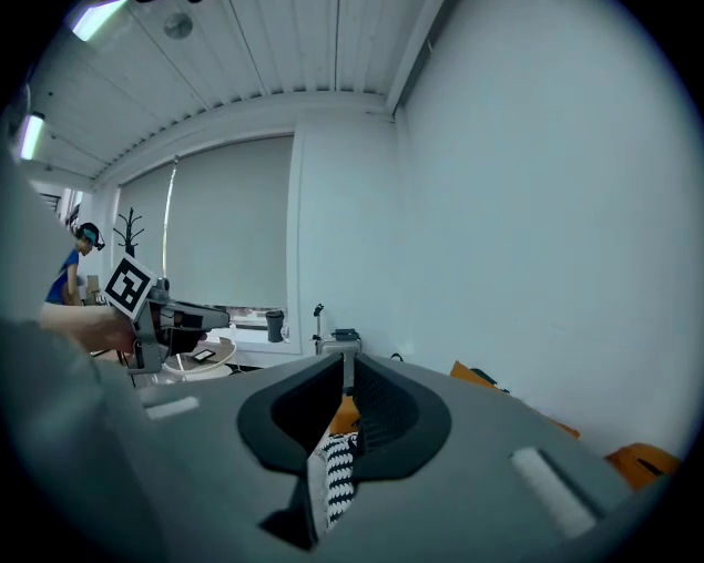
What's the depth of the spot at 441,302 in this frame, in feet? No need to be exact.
It's about 3 ft away.
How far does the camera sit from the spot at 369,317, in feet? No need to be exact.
Looks like 5 ft.
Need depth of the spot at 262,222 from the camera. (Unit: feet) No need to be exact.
5 ft or so.
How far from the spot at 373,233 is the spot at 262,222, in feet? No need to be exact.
4 ft
